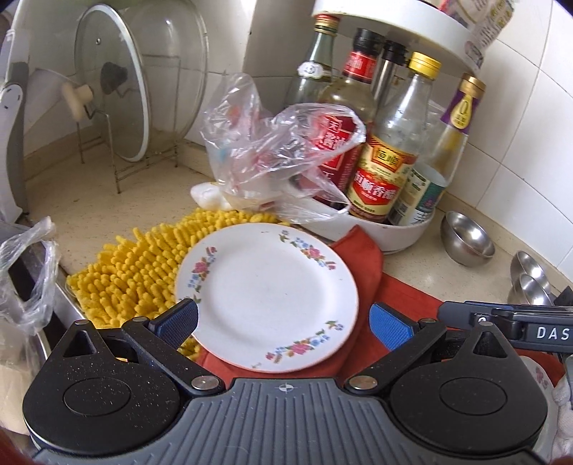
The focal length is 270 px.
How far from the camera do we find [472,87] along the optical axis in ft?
0.734

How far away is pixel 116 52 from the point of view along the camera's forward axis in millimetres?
270

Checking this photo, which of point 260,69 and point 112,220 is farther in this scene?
point 260,69

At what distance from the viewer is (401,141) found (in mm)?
254

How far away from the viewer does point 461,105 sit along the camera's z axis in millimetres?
244

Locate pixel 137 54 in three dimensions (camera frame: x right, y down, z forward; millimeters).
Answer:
(-164, -206, 206)

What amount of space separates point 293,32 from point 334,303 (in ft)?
1.390

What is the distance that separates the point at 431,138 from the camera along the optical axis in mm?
292

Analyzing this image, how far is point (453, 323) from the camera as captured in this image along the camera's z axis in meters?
0.162

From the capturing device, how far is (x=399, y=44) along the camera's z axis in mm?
274

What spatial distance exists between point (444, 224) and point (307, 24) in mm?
428

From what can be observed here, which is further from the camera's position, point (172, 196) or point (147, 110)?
point (172, 196)

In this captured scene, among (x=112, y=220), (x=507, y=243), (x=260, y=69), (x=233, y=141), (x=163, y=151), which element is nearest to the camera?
(x=233, y=141)

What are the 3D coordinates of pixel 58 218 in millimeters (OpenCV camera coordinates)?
(-325, -33, 278)

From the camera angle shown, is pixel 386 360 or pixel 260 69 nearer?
pixel 386 360

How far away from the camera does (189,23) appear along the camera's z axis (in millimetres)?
246

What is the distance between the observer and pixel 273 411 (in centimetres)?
5.0

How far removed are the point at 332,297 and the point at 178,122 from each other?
336 millimetres

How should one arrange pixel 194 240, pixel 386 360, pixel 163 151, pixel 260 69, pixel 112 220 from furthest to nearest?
1. pixel 163 151
2. pixel 260 69
3. pixel 112 220
4. pixel 194 240
5. pixel 386 360

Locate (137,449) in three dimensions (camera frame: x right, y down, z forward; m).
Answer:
(-0.030, 0.042, 0.035)

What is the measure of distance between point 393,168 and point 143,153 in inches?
12.99

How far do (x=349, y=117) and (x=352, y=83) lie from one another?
3.9 centimetres

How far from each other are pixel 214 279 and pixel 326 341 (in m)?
0.122
